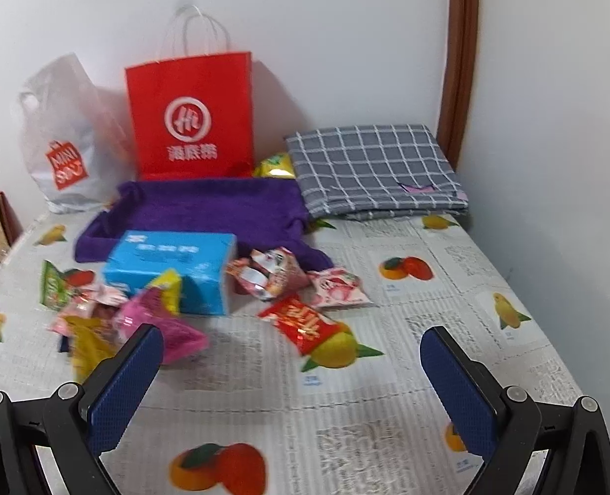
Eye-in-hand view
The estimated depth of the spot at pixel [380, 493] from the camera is 18.3 cm.
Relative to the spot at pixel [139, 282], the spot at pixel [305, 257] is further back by 8.5 cm.
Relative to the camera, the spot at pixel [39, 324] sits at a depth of 28.1 cm.
